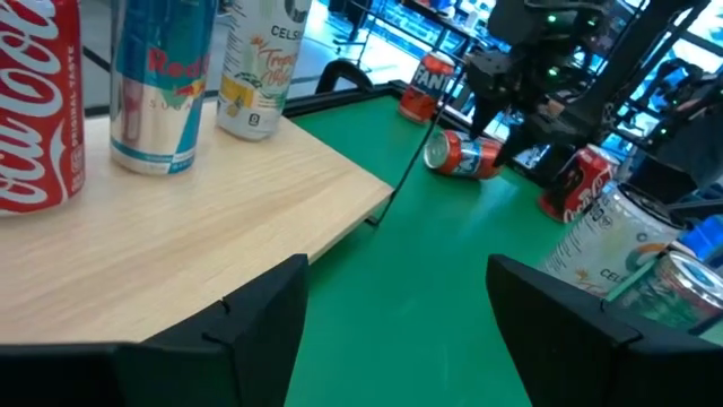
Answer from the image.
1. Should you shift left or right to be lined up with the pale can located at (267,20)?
Going by the photo, left.
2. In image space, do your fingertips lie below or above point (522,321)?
In the camera image, the fingertips are above point (522,321).
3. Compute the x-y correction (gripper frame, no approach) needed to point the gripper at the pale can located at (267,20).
The gripper should go 8.2 cm to the left and 9.2 cm up.
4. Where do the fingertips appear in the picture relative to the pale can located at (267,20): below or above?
In the picture, the fingertips are below the pale can located at (267,20).
